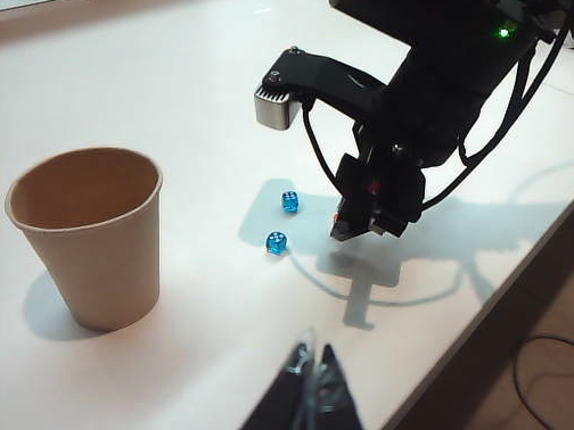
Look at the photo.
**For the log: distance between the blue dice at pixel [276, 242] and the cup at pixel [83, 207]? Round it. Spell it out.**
Thirteen centimetres

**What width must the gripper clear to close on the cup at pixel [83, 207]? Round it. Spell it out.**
Seven centimetres

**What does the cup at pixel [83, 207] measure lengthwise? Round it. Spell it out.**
Eleven centimetres

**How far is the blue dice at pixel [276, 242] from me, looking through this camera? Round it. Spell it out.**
Thirty-eight centimetres

